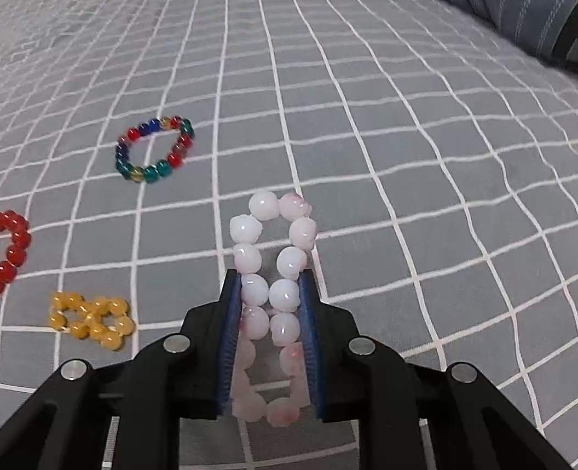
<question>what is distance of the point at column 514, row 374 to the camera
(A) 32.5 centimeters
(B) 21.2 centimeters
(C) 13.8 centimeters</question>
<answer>C</answer>
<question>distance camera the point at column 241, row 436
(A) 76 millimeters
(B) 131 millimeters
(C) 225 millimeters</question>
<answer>B</answer>
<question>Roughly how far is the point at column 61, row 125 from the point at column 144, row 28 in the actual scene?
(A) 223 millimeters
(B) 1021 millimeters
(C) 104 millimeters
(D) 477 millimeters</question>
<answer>A</answer>
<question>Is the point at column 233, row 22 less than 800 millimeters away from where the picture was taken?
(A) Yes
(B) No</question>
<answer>A</answer>
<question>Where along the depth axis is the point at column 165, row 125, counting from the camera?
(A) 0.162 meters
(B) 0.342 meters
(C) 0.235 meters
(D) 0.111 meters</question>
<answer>C</answer>
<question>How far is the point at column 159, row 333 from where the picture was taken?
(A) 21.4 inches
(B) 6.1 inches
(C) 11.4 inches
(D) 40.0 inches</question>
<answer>B</answer>
